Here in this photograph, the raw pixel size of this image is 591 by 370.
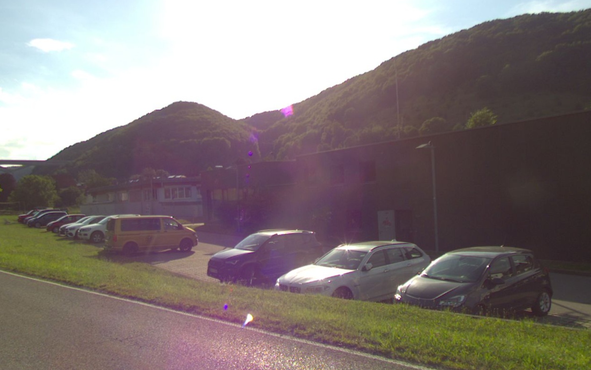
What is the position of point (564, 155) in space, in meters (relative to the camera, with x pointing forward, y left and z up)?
(20.05, -10.55, 1.13)

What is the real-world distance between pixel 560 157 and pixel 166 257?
17.6 m

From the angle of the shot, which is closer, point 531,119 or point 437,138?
point 531,119

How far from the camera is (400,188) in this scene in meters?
25.9

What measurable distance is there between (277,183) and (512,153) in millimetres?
18317

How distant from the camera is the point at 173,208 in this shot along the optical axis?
5676 cm

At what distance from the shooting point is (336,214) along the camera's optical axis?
29.7m

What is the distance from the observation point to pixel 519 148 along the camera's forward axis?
68.9ft

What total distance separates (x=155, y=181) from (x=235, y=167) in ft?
74.3

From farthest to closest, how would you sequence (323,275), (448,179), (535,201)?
(448,179), (535,201), (323,275)

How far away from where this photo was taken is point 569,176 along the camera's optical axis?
19630mm

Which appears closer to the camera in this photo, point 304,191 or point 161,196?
point 304,191

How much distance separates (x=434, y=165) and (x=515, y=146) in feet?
12.8

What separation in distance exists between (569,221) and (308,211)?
15576 millimetres

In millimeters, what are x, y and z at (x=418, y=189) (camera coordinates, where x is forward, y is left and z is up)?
(24940, -6184, -231)

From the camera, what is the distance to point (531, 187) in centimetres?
2064

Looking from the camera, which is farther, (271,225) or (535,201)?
(271,225)

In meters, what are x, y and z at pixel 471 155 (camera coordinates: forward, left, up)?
(22.64, -7.95, 1.28)

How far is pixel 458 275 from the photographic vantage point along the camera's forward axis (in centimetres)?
1158

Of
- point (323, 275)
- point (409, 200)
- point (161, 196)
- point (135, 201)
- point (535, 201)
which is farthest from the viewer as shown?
point (135, 201)

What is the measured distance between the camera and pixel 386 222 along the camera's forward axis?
84.6ft

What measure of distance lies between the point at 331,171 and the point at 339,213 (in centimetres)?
266

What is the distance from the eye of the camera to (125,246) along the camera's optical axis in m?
22.4
